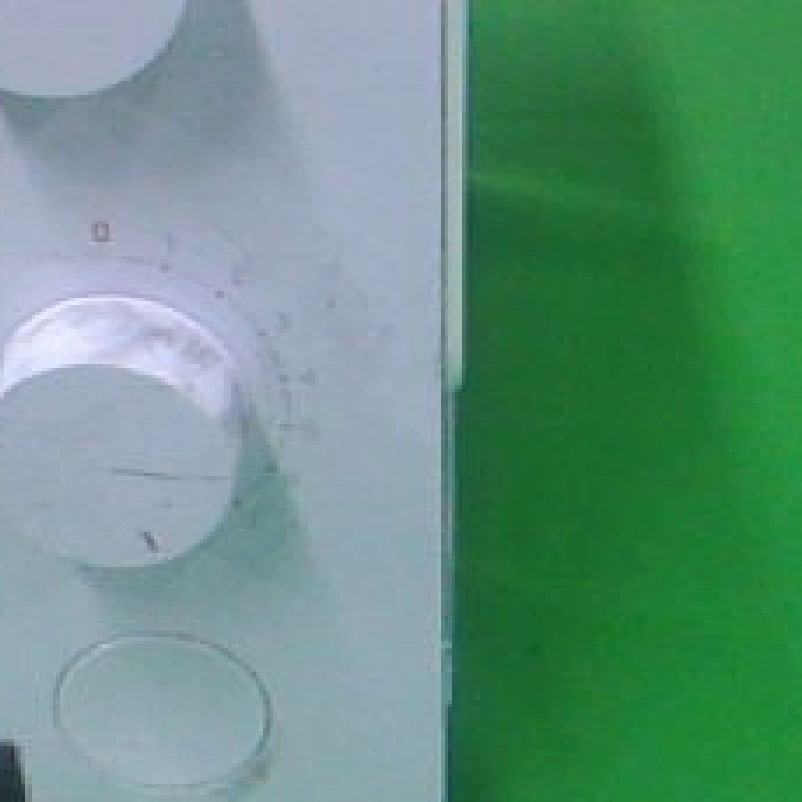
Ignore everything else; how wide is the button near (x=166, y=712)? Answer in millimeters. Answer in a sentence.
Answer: For the button near (x=166, y=712), the width is 36 mm.
